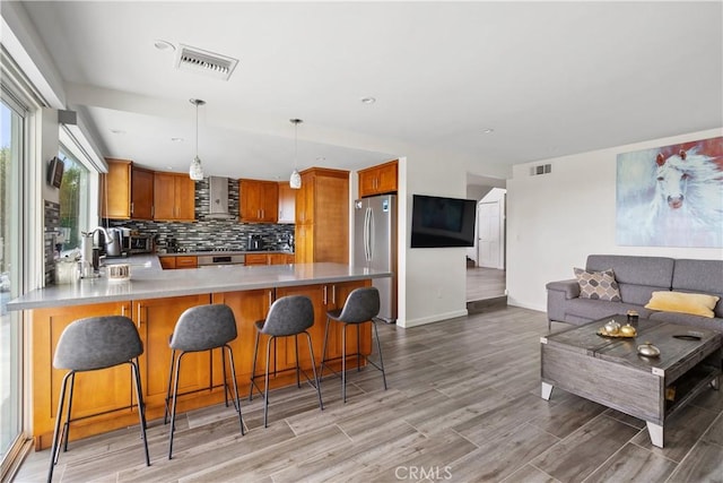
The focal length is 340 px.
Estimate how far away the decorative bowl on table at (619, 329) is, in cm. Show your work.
Opposite edges: (597, 330), (637, 332)
Real size ≈ 31.2 cm
Size in pixels = √((637 - 597)² + (332 - 330)²) = 40 px
Distance = focal length × real size / size in pixels = 340 × 31.2 / 40 = 265.2 cm
